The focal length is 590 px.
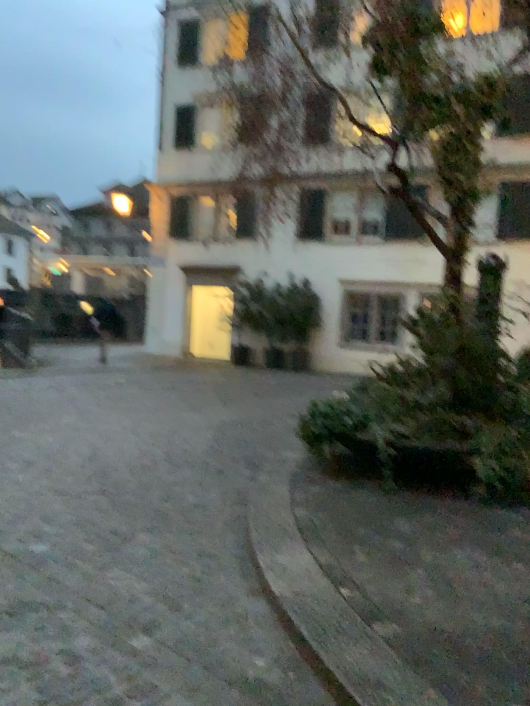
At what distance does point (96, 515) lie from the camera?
3834mm

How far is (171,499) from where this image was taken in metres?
4.18

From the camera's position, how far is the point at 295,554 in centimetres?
304

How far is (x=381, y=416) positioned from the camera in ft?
15.6

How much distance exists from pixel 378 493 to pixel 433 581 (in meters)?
1.60

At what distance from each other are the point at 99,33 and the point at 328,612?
4241mm

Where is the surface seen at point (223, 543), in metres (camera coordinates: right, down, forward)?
(-0.24, 1.18, 3.49)

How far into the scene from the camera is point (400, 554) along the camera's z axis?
3.06m

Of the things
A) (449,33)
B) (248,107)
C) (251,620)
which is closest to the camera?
(251,620)

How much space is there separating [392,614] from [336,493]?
182 centimetres

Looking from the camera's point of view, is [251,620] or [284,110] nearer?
[251,620]

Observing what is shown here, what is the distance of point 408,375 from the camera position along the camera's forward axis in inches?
196

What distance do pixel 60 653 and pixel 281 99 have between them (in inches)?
148

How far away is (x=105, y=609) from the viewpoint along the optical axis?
8.58 feet

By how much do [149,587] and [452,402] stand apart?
2.97 m

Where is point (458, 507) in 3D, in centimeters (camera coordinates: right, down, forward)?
(134, 112, 402)

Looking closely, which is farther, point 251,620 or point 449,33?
point 449,33

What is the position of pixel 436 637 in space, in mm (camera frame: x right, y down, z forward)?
(670, 1137, 2279)

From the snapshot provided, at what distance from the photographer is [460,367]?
4.83 metres

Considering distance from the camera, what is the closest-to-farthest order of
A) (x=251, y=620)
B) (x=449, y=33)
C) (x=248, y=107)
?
(x=251, y=620)
(x=449, y=33)
(x=248, y=107)

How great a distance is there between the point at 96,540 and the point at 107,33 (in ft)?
11.9

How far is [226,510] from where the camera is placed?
4.04 m
